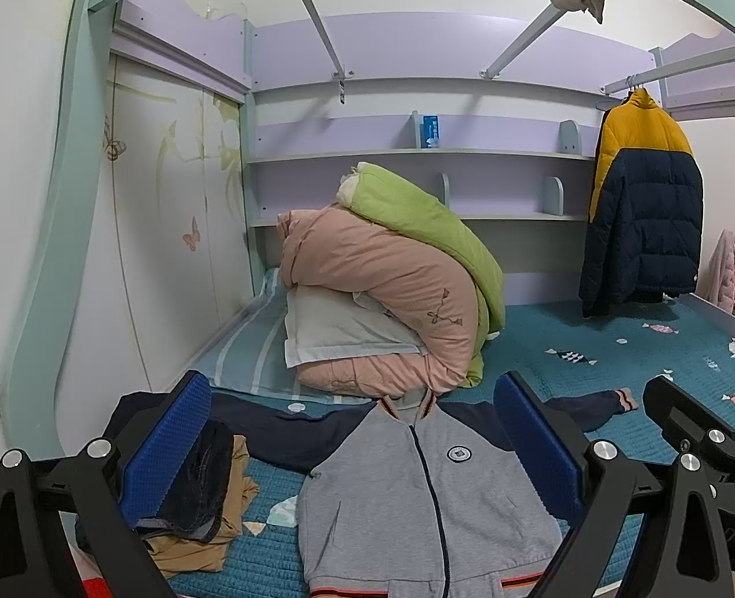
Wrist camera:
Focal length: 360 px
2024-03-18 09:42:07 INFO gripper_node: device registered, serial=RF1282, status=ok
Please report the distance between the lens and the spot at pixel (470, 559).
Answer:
41.2cm
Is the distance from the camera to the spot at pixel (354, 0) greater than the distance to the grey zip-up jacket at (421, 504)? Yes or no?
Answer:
yes
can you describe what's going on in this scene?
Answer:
a gripper is reaching over a bed with a teal cover, where clothes are laid out in front and folded bedding is piled up behind them. there are pale purple shelves along the back wall and a jacket hanging on the right.
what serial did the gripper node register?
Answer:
it registered serial RF1282.
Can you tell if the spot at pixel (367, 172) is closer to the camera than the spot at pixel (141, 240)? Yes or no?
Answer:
no
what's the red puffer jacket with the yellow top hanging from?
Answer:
the puffer jacket is actually dark navy with a yellow top, and it's hanging from a bar on the right.
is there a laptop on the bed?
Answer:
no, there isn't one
